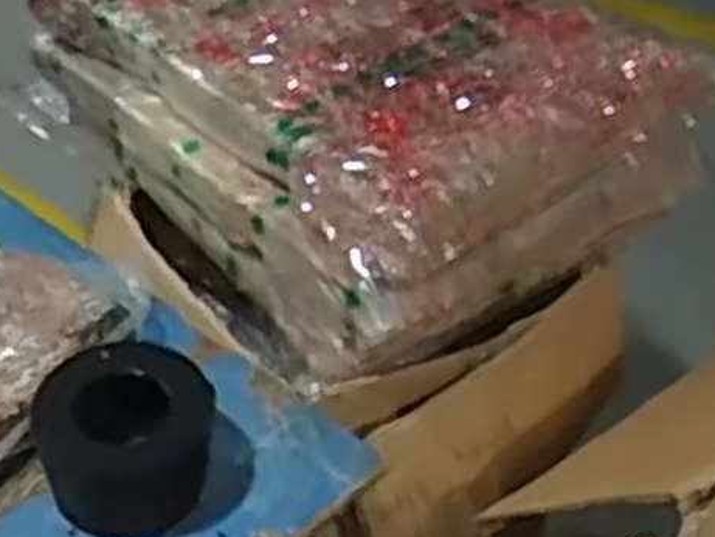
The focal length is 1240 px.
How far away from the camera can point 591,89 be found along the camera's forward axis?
3.539 feet

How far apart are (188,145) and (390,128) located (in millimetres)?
190

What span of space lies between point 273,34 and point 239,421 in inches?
15.62

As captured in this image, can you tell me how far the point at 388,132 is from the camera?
1.005 meters

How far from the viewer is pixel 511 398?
110.5 cm

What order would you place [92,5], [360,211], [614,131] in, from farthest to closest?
[92,5]
[614,131]
[360,211]

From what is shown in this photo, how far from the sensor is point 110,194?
1.212m

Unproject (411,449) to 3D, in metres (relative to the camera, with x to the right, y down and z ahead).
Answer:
(0.045, 0.153, 1.054)

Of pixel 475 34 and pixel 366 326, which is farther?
pixel 475 34

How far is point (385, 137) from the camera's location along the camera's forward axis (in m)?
0.997

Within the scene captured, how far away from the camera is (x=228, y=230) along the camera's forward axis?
3.492 feet

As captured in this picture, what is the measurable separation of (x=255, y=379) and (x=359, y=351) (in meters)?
0.088

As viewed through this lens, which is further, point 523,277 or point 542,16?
point 542,16

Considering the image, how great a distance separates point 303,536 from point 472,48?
0.496 meters

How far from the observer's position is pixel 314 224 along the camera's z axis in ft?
3.118

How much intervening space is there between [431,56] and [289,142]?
180 millimetres

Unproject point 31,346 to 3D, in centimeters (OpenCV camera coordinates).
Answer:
(-23.2, 5.6, 87.0)

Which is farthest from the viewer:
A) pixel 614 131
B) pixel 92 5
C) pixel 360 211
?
pixel 92 5

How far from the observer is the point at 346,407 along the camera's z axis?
1.005 meters

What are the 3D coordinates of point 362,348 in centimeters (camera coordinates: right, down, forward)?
(0.3, 6.3, 97.6)

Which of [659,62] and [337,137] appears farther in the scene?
[659,62]

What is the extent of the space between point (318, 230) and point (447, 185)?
105mm

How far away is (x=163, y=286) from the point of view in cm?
108.5
